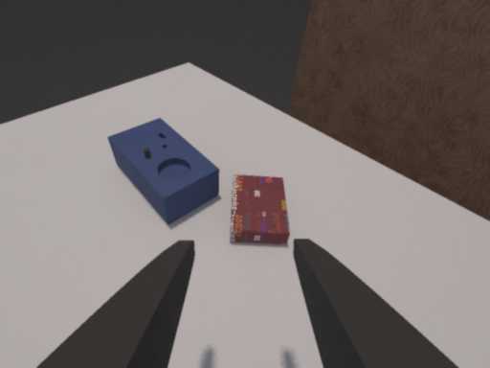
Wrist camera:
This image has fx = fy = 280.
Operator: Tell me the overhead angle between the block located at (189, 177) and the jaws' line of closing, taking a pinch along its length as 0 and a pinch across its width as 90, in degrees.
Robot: 48
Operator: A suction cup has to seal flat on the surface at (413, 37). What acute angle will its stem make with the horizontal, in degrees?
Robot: 0
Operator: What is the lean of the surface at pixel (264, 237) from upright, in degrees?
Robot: 1
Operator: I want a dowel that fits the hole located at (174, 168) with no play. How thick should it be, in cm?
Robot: 2.6
